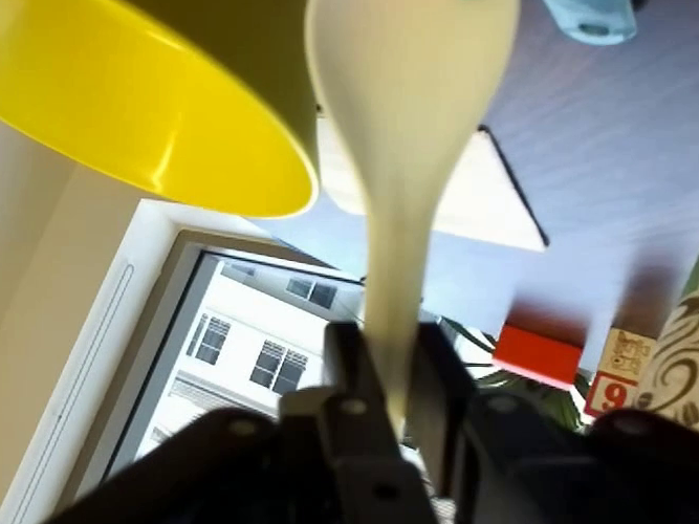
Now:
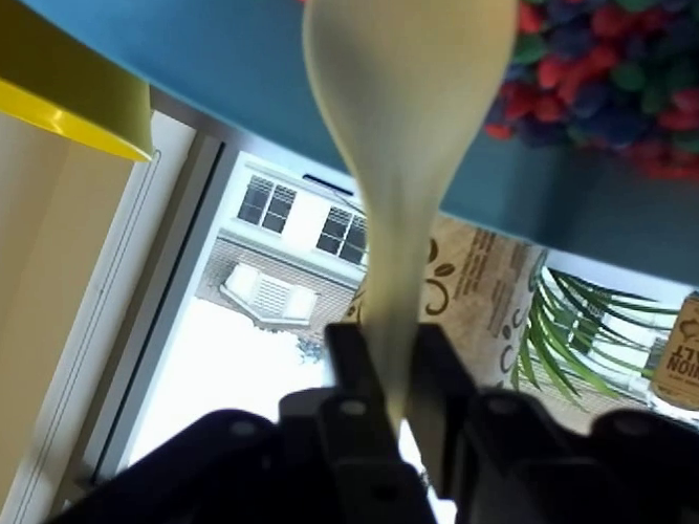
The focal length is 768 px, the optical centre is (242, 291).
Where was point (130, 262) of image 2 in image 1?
[91, 390]
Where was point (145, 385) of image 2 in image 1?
out of view
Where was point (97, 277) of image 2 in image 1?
[55, 405]
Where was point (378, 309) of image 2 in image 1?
moved
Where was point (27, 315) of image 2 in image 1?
out of view
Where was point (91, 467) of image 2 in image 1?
out of view
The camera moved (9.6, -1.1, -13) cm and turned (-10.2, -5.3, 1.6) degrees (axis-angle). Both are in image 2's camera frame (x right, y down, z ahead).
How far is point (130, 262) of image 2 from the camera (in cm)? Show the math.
Same point in image 1: (91, 390)
Lens distortion: small
With the camera's turn undone = (91, 390) rotated by (10.2, 5.3, -1.6) degrees = (166, 255)
Disparity in x = 166 - 130 = 36 px
Pixels from centre = 166 - 242 = -76 px
Depth = (focal length * move right - pixels from centre * move ahead) / disparity = (768 * 9.6 - (-76) * (-13)) / 36 = (7372.8 - 988) / 36 = 6384.8 / 36 = 177.4 cm
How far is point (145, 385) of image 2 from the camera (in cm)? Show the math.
Same point in image 1: out of view, so can't triangulate
Depth ≈ 182.8 cm
